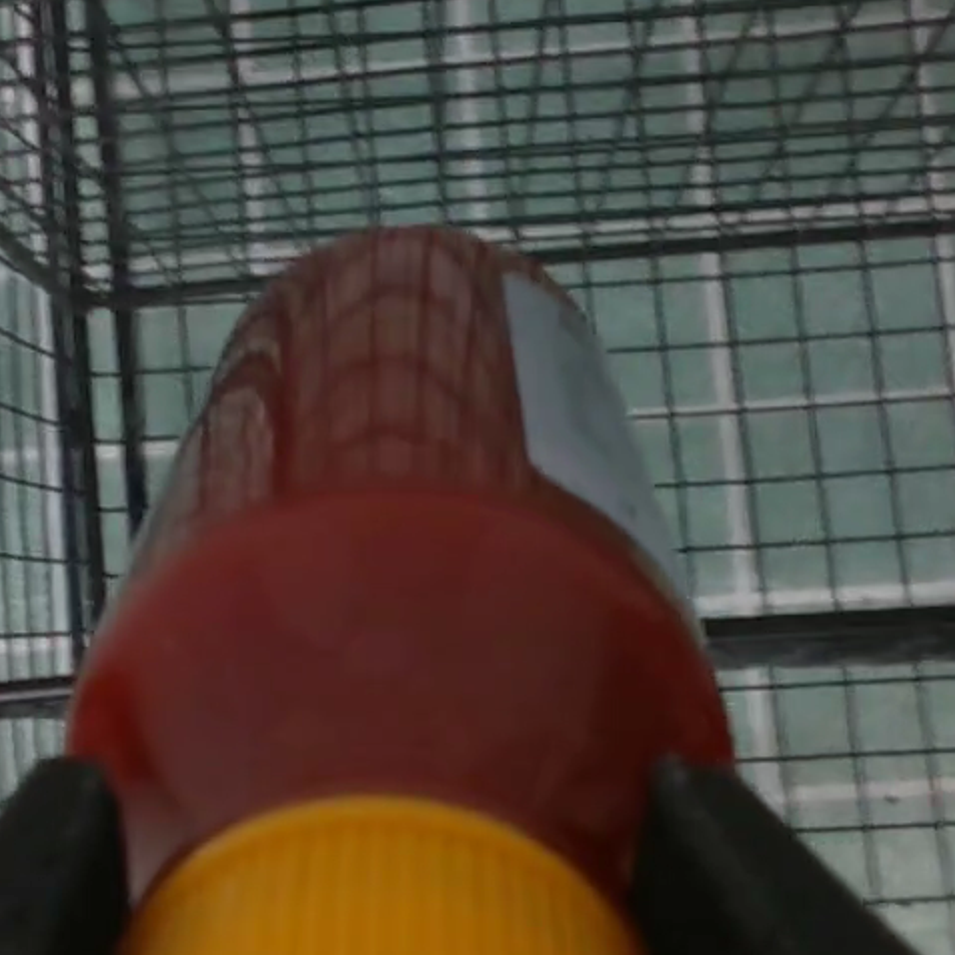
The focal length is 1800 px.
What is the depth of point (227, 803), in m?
0.102
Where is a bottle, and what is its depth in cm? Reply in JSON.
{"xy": [391, 685], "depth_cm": 10.5}
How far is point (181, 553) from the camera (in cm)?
12.1
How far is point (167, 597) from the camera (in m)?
0.117
